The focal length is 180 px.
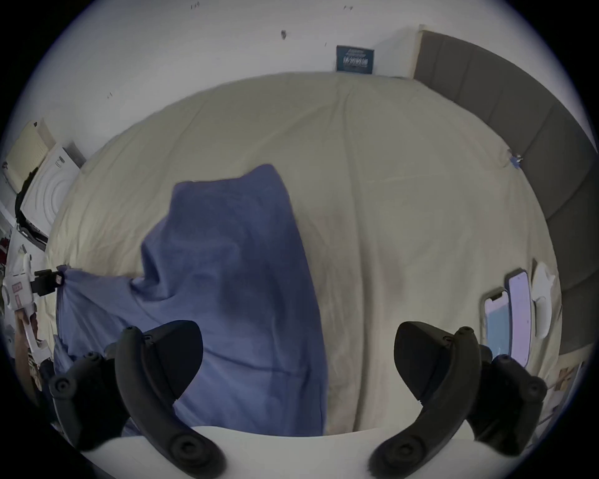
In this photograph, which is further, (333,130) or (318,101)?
(318,101)

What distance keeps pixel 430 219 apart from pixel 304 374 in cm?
19.5

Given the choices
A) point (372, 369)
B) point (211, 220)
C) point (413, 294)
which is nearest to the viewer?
point (372, 369)

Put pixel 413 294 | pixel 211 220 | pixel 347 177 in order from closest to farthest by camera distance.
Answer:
pixel 413 294 < pixel 211 220 < pixel 347 177

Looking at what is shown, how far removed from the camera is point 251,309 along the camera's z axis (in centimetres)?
13.3

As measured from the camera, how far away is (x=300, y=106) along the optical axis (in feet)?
0.908

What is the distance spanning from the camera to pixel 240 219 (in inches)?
6.60

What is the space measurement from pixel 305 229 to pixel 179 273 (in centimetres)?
13.2

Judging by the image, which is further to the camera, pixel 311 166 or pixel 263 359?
pixel 311 166

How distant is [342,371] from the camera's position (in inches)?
4.42

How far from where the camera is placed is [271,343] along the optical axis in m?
0.122

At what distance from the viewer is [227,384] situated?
106 millimetres

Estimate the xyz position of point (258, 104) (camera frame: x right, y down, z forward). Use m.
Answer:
(-0.087, -0.289, 0.300)

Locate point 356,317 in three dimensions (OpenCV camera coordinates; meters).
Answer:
(0.046, 0.063, 0.130)

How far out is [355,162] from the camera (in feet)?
0.646

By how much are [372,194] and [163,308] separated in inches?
9.68

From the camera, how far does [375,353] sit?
116 millimetres

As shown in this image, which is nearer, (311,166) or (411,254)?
(411,254)

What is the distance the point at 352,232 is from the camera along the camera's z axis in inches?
6.30

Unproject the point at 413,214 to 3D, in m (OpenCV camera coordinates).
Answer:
(0.122, -0.027, 0.163)

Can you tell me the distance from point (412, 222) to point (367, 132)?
6.24 inches

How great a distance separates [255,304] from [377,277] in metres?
0.106

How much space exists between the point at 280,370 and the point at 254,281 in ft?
0.251
